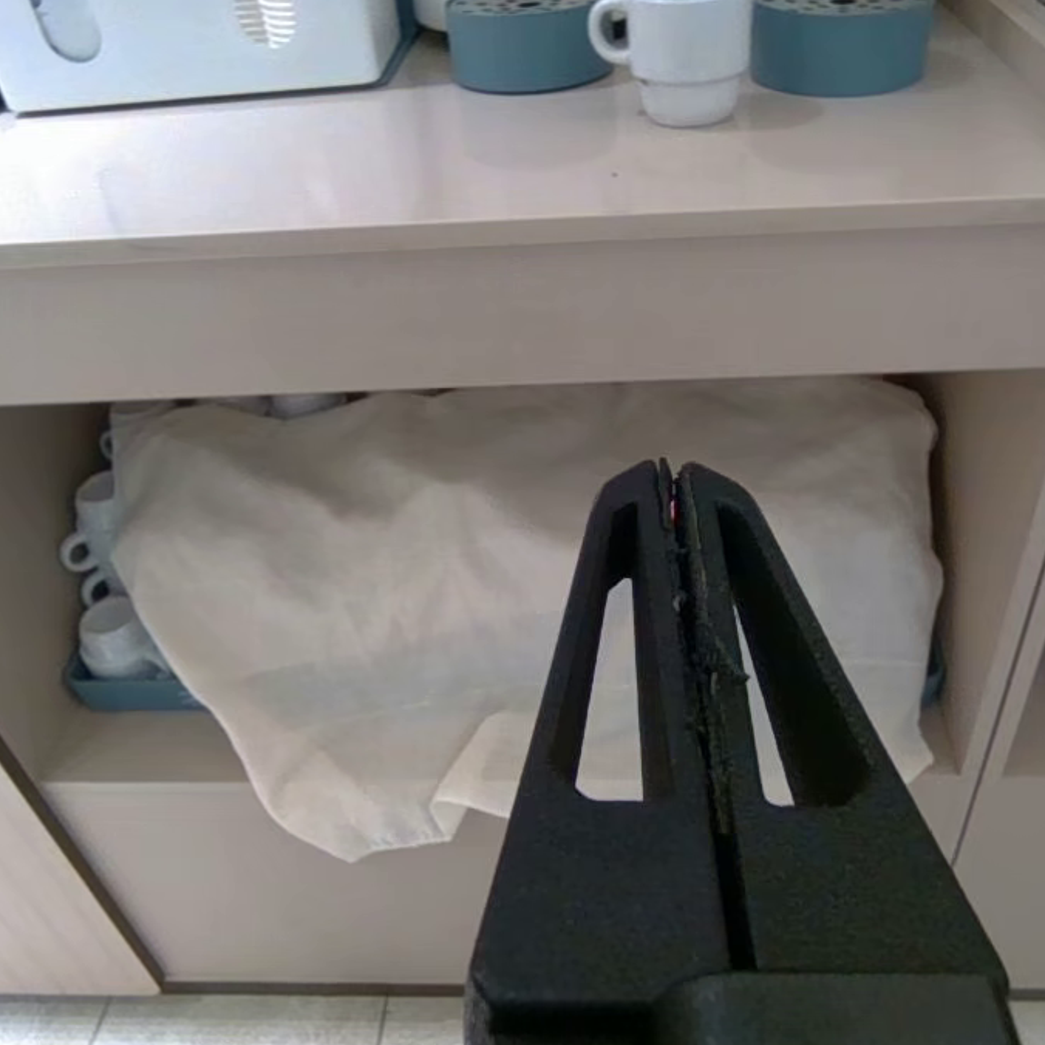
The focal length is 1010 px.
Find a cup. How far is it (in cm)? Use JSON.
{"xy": [684, 48], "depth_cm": 59.4}
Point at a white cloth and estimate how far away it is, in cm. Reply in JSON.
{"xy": [347, 543], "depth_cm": 85.0}
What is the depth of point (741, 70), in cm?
61.1
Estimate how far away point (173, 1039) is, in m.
1.104
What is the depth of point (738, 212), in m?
0.523
